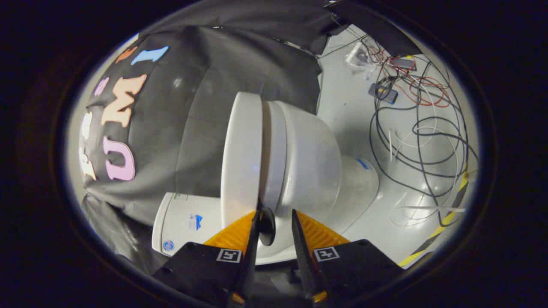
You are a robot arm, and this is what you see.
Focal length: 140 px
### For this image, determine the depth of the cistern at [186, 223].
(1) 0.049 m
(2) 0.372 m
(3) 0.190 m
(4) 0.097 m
2

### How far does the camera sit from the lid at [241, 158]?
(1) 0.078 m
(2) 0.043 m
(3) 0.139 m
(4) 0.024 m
3

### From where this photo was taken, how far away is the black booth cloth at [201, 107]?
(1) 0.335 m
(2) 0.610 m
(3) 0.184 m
2

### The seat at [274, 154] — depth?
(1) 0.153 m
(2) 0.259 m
1

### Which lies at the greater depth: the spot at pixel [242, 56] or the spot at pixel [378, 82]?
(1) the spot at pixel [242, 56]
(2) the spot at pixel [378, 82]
1

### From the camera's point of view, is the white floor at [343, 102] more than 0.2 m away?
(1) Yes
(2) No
1

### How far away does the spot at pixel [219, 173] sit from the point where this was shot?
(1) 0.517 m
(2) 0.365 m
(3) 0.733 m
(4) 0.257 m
3

